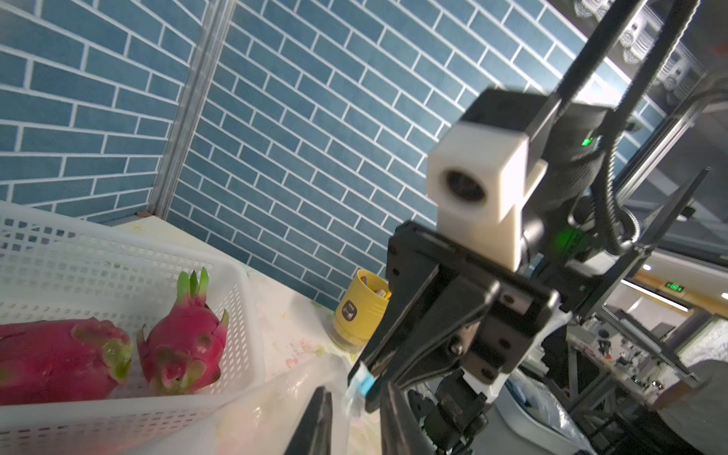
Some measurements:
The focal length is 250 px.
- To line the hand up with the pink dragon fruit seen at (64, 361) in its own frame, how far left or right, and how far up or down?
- left 250 mm, then down 93 mm
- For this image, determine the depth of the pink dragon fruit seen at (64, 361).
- 217 mm
